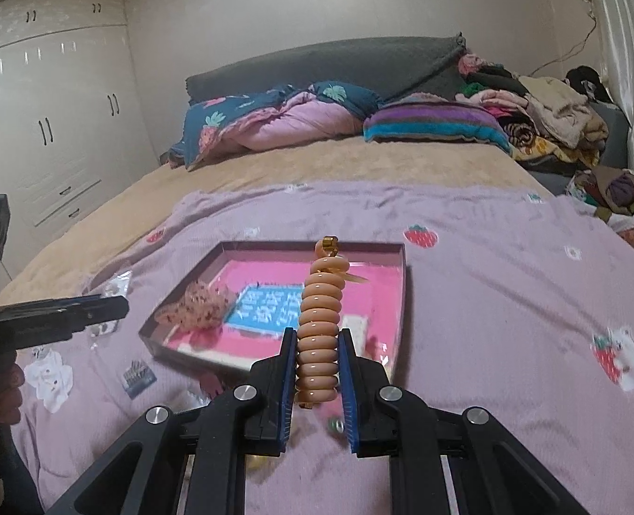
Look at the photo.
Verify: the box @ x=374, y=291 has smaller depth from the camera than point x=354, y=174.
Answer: yes
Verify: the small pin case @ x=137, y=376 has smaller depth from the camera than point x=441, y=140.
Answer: yes
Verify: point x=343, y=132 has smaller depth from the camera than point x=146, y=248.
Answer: no
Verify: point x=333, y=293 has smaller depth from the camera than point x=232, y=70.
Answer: yes
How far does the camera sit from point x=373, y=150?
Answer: 1.002 metres
